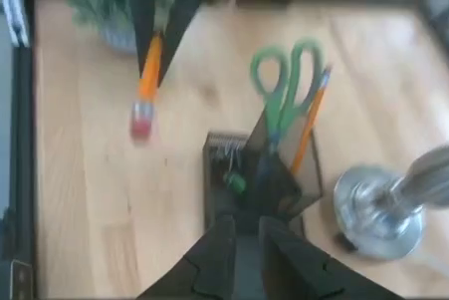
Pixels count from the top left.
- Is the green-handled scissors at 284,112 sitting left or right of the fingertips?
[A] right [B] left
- A
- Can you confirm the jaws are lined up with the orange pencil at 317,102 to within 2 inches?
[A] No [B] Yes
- A
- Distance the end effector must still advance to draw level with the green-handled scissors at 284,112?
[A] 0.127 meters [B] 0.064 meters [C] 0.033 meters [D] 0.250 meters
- D
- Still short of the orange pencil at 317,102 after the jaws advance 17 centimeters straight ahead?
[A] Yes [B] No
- A
